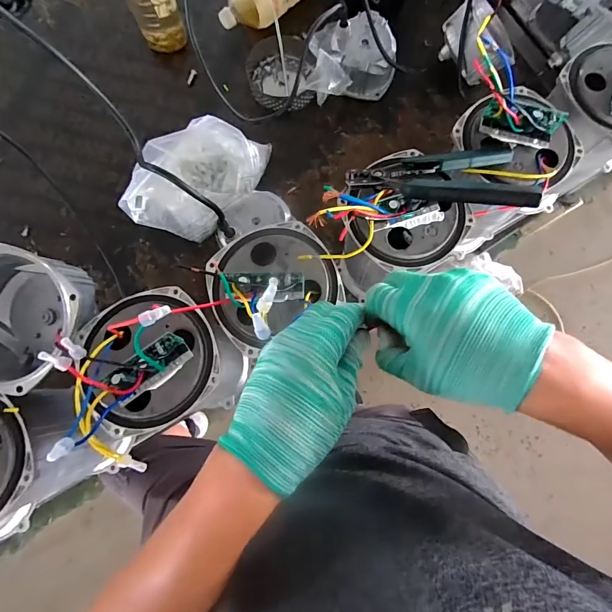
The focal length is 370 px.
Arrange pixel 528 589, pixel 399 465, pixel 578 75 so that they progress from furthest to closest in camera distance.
pixel 578 75 > pixel 399 465 > pixel 528 589

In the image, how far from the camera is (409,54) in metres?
0.714

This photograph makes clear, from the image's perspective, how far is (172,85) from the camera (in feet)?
2.323

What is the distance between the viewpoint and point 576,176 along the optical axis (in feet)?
1.748

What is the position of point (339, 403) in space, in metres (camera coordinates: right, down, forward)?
(0.025, 0.069, 0.262)

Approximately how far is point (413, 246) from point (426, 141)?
0.392 meters

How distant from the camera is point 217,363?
1.244 feet

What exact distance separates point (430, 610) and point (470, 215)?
1.141 feet

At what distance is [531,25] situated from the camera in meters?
0.698

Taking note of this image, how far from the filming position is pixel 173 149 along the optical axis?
57.1cm

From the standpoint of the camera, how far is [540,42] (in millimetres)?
686

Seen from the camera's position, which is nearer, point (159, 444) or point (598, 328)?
point (159, 444)

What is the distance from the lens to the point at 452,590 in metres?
0.203

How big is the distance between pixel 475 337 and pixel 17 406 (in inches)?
16.74

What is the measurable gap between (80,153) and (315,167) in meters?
0.436

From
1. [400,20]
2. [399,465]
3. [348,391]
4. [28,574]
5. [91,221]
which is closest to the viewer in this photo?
[348,391]

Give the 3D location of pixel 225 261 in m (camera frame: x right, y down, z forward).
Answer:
(-0.085, -0.048, 0.394)

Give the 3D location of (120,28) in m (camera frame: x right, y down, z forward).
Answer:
(-0.385, -0.583, 0.764)

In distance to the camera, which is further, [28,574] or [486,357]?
[28,574]

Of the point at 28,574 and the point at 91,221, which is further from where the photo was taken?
the point at 28,574

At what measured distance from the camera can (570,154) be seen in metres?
0.403

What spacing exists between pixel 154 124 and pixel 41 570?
4.991ft

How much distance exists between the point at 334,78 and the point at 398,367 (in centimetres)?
58.4
